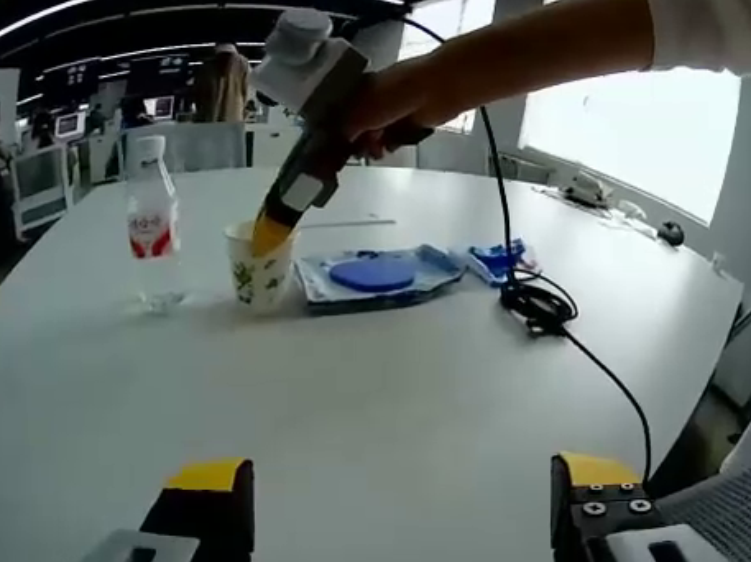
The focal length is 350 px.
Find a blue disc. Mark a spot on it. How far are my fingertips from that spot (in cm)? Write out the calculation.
Where the fingertips would meet: at (396, 441), depth: about 12.4 cm
Blue disc: at (372, 275), depth: about 40.9 cm
Forward = object depth - fingertip depth = 40.9 - 12.4 = 28.5 cm
Right of the fingertips: about -3.4 cm
Down from the fingertips: about -8.9 cm
Straight-line distance = sqrt(forward^2 + right^2 + down^2) = sqrt(28.5^2 + (-3.4)^2 + (-8.9)^2) = 30.1 cm
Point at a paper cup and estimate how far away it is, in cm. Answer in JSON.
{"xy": [258, 278], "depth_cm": 30.0}
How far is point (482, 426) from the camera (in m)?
0.248
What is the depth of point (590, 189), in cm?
143.6
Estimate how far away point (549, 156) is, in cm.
242.1
